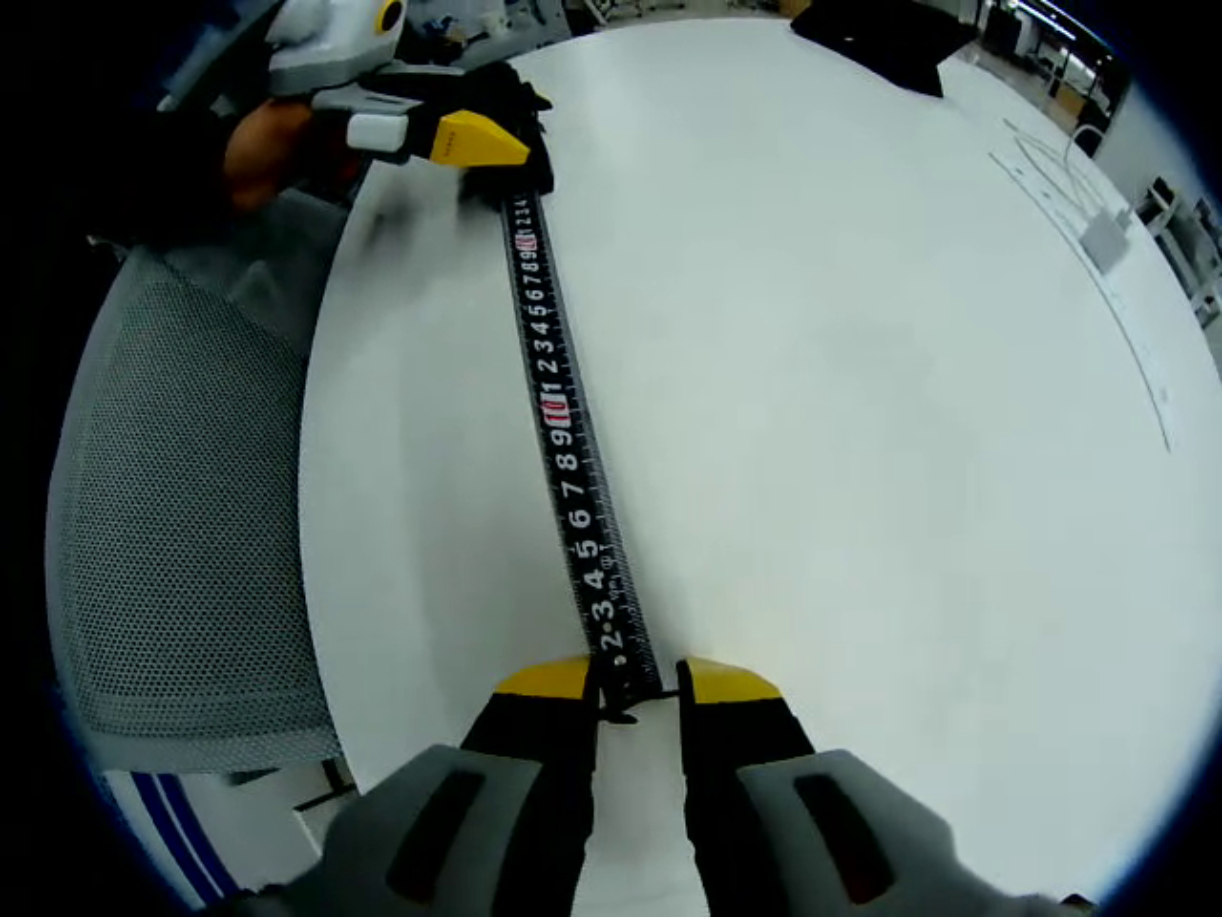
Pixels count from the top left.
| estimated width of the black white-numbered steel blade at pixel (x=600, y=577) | 1.8 cm |
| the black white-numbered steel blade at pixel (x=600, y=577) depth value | 11.6 cm |
